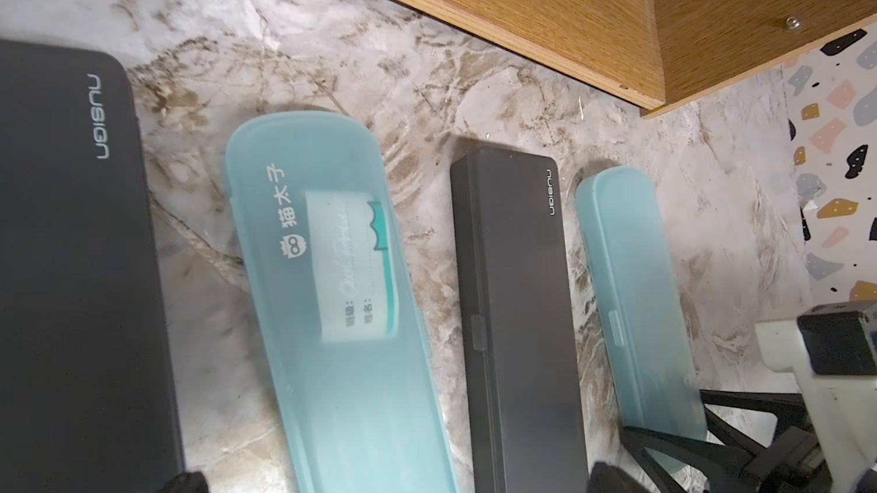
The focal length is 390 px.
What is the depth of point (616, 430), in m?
0.29
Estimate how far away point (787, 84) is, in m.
0.62
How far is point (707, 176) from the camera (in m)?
0.41
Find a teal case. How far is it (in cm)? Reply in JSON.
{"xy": [342, 323], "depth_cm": 17.4}
